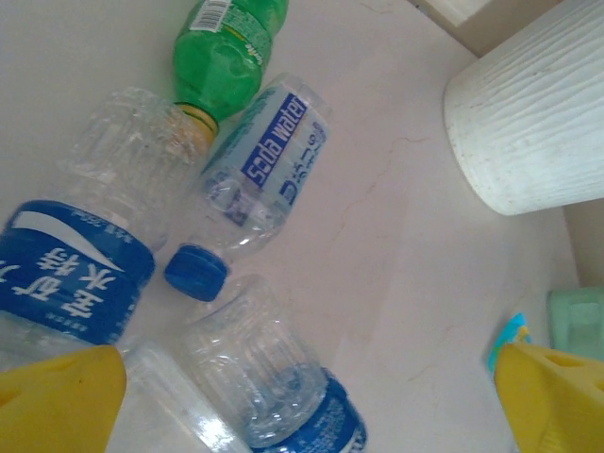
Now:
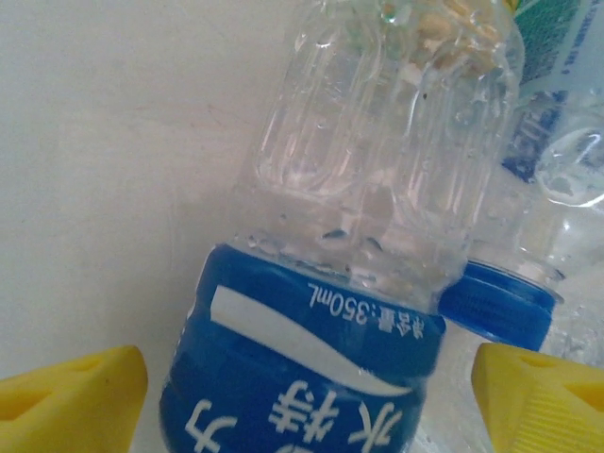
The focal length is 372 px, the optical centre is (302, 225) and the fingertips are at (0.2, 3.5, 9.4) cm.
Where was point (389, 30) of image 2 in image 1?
[134, 118]
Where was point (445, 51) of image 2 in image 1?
[158, 132]
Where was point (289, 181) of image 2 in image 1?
[75, 167]
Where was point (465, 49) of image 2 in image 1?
[169, 134]
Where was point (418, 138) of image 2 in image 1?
[140, 161]
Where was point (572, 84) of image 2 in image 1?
[228, 162]
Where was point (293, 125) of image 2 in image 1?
[84, 147]
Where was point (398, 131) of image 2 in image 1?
[130, 154]
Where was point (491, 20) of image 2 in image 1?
[185, 128]
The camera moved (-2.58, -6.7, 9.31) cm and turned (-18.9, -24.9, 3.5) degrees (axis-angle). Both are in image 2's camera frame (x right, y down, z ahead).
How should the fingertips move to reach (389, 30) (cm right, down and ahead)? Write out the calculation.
In image 1: (134, 118)
Lens distortion: small
Without the rotation = (134, 118) rotated by (18.9, 24.9, -3.5) degrees = (285, -9)
Shift in x = 285 − 389 = -104 px
Pixels from centre = 285 − 302 = -17 px
Depth = (focal length × move right − pixels from centre × move ahead) ÷ shift = (372 × (-2.58) − (-17) × 9.31) ÷ (-104) = (-959.76 − (-158.27)) ÷ (-104) = -801.49 ÷ (-104) = 7.7 cm
Right of the camera = (x − centre x) × depth ÷ focal length = (389 − 302) × 7.7 ÷ 372 = 1.8 cm
Down from the camera = (y − centre y) × depth ÷ focal length = (30 − 225) × 7.7 ÷ 372 = -4.0 cm
Offset = (right, down, depth) − fingertips = (1.8, -4.0, 7.7) − (0.2, 3.5, 9.4) = (1.6, -7.5, -1.7) cm
Would the fingertips close on that exact spot? no
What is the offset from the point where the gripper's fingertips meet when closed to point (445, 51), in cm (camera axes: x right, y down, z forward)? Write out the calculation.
In image 1: (158, 132)
Lens distortion: small
Without the rotation = (158, 132) rotated by (18.9, 24.9, -3.5) degrees = (310, 1)
Shift in x = 310 − 445 = -135 px
Pixels from centre = 310 − 302 = 8 px
Depth = (focal length × move right − pixels from centre × move ahead) ÷ shift = (372 × (-2.58) − 8 × 9.31) ÷ (-135) = (-959.76 − 74.48) ÷ (-135) = -1034.24 ÷ (-135) = 7.7 cm
Right of the camera = (x − centre x) × depth ÷ focal length = (445 − 302) × 7.7 ÷ 372 = 3.0 cm
Down from the camera = (y − centre y) × depth ÷ focal length = (51 − 225) × 7.7 ÷ 372 = -3.6 cm
Offset = (right, down, depth) − fingertips = (3.0, -3.6, 7.7) − (0.2, 3.5, 9.4) = (2.8, -7.1, -1.7) cm
Would the fingertips close on that exact spot? no
